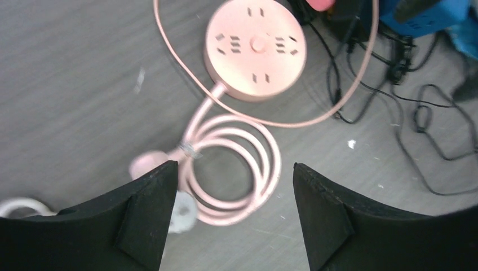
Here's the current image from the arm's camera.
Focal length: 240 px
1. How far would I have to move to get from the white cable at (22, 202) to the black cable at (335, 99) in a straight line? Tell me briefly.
My estimate is 32.4 cm.
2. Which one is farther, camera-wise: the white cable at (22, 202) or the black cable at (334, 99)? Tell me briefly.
The more distant is the black cable.
